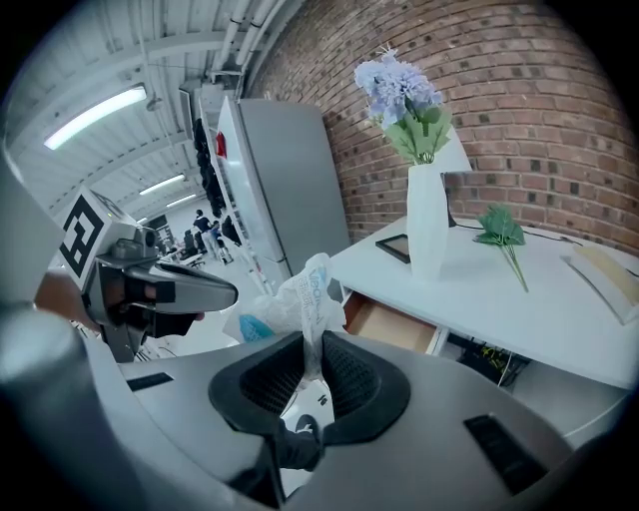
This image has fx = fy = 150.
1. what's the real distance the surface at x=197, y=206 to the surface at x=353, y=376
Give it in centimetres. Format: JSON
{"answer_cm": 525.6}
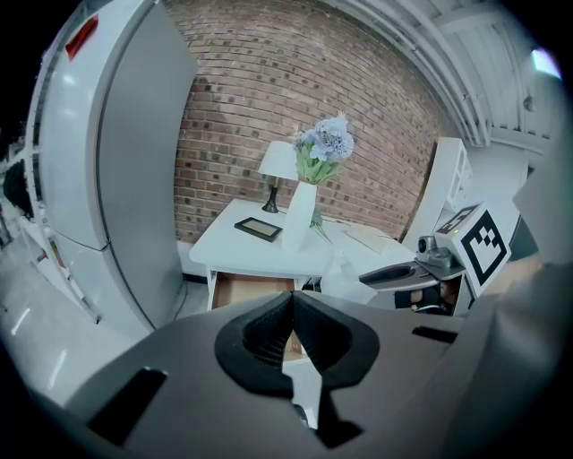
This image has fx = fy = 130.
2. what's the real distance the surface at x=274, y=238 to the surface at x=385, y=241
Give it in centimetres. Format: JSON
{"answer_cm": 66.9}
